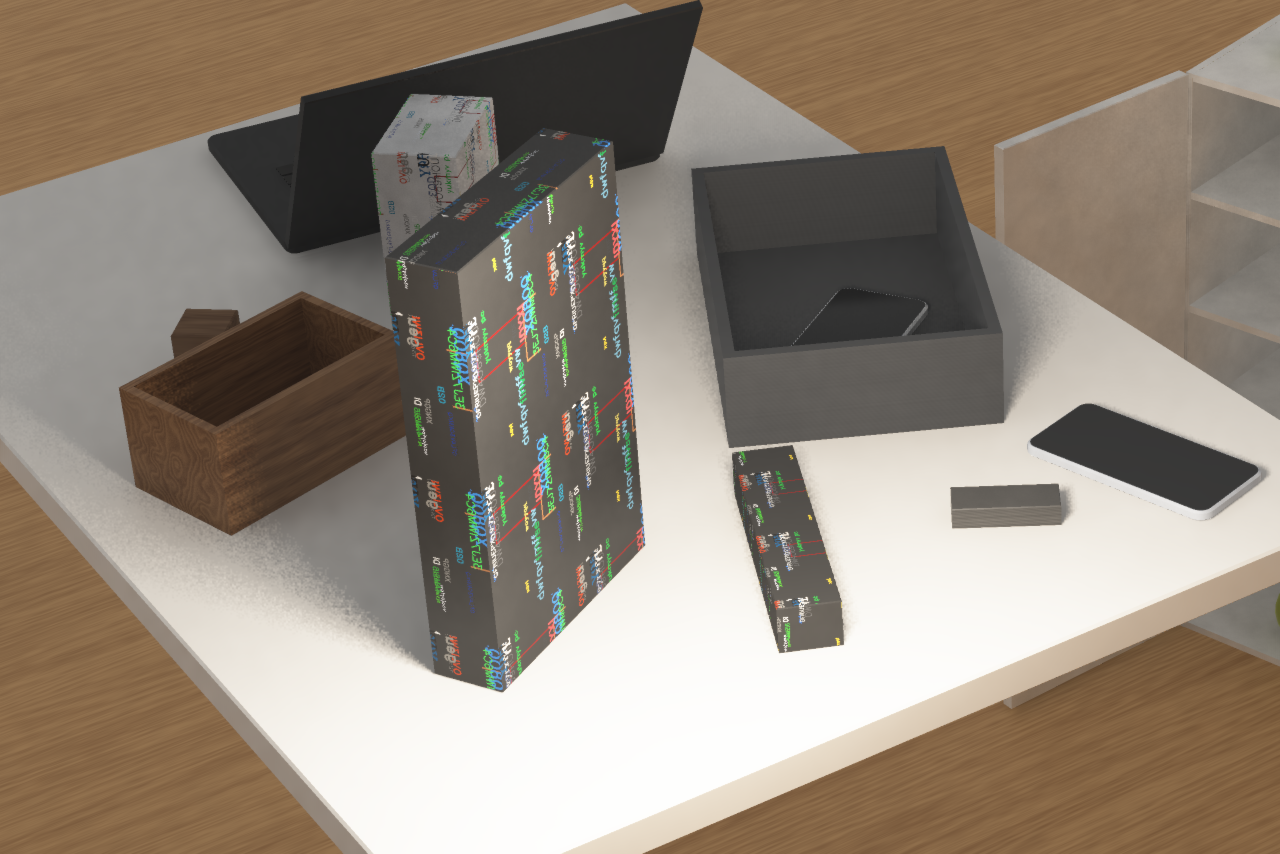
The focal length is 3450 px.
Input: Next: the surface at (773, 259) or the box at (518, 404), which is closer to the camera?
Output: The box at (518, 404) is closest.
Input: From the laptop at (525, 89), how far is the box at (518, 404)? No need to be exact.
Output: Straight line: 0.6 meters.
Input: Depth reading at the bin at (273, 432)? No need to be exact.
Output: About 2.4 meters.
Input: depth check: the surface at (455, 397) beyond the surface at (502, 73)? Reply YES or NO.
Output: NO
Input: Is the laptop at (525, 89) nearer the camera than the surface at (455, 728), or is it the reverse?
Output: That's the surface at (455, 728).
Input: The surface at (885, 143) and the surface at (647, 831): which one is nearer to the camera?
Output: I'd say the surface at (647, 831).
Input: What distance separates the surface at (164, 822) from the camera? No need to be exact.
Output: I'd say 3.7 meters.
